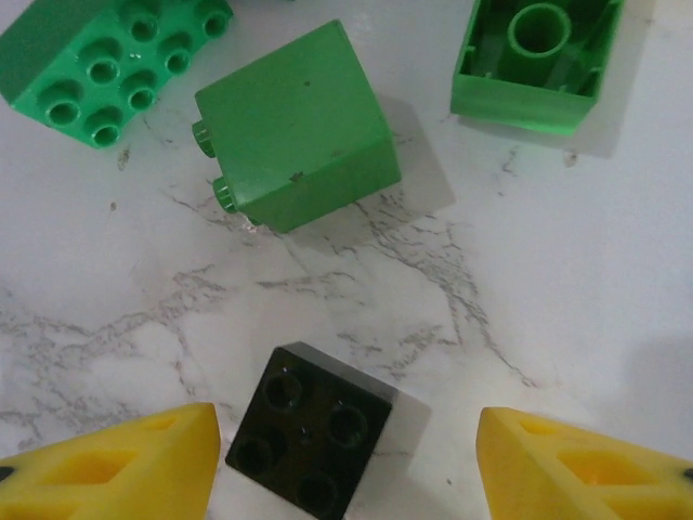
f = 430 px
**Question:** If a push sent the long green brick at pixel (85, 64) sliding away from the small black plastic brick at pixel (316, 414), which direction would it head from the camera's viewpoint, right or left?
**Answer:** left

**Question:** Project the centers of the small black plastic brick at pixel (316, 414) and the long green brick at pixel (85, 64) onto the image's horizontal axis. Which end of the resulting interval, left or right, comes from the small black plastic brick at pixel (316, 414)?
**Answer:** right

